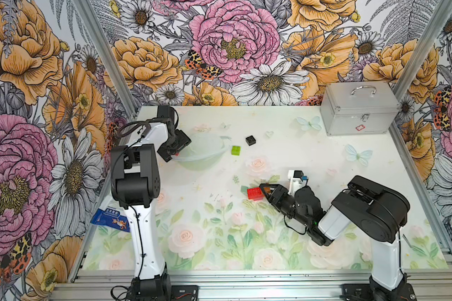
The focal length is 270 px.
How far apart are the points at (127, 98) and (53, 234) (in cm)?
61.6
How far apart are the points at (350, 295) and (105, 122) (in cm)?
103.2
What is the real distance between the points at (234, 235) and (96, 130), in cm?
62.9
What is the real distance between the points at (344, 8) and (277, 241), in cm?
81.4
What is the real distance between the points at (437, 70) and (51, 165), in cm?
128.8
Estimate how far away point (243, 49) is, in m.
1.048
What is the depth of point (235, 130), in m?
1.161
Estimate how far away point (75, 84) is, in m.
0.875
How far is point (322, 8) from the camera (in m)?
0.927
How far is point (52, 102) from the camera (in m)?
0.769
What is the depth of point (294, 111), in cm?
126.9
